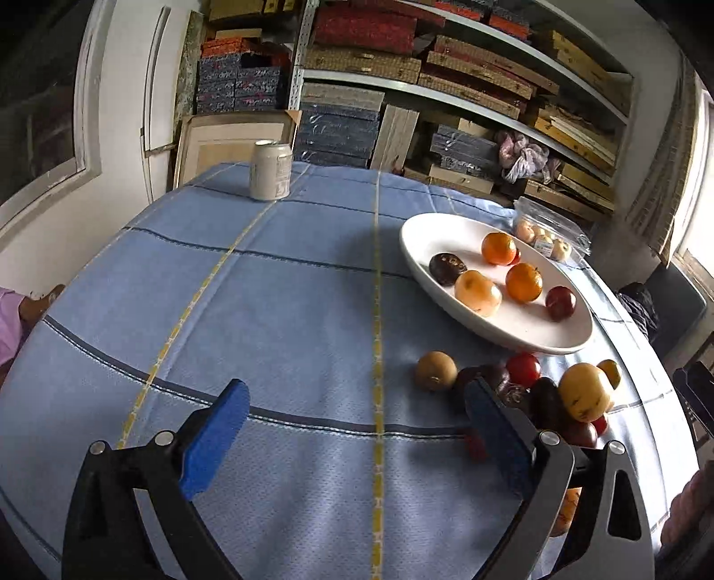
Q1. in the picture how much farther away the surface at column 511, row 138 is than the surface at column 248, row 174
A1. The gap is 61.9 centimetres.

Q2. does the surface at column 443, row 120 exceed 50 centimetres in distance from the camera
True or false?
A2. True

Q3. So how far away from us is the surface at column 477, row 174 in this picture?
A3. It's 119.8 centimetres away.

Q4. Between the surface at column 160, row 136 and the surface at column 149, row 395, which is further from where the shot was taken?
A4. It's the surface at column 160, row 136.

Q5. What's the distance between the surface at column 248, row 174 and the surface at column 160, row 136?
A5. That's roughly 109.3 centimetres.

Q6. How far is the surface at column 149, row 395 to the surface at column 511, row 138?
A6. Around 161.6 centimetres.

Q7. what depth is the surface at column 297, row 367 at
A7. Somewhere near 18.1 centimetres.

